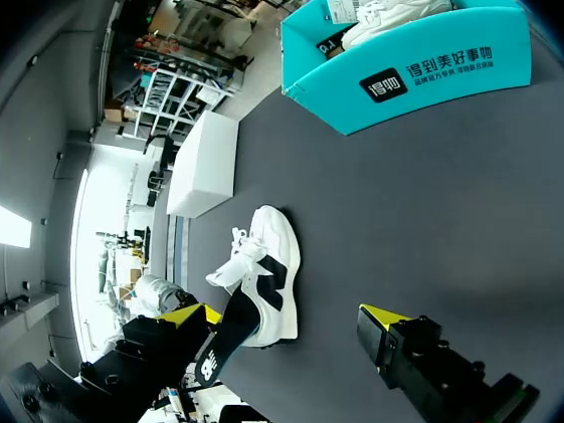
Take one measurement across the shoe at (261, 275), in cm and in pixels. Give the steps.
Real size ≈ 24.8 cm
Edge pixels: (235, 229), (296, 336)
Apparent size = √((296 − 235)² + (336 − 229)²) = 123 px
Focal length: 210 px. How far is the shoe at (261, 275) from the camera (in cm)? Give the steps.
Depth = focal length × real size ÷ apparent size = 210 × 24.8 ÷ 123 = 42.3 cm
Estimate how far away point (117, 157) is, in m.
3.401
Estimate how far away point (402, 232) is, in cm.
26.7
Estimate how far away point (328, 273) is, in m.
0.360
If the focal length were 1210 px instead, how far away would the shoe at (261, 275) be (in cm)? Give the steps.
Depth = focal length × real size ÷ apparent size = 1210 × 24.8 ÷ 123 = 244.0 cm
